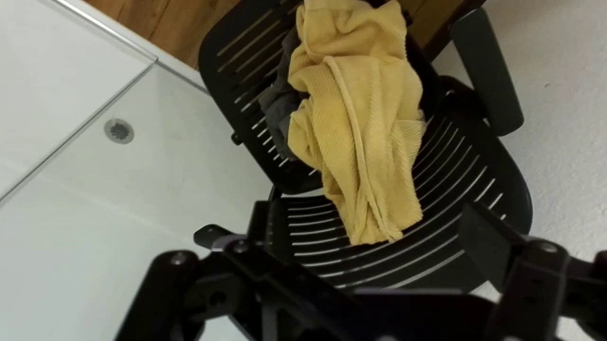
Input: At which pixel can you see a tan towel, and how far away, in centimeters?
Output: (365, 123), 62.9 cm
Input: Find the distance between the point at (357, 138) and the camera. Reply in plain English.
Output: The picture puts the point at (357, 138) at a depth of 62.3 cm.
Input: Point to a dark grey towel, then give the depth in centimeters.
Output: (279, 106), 80.0 cm
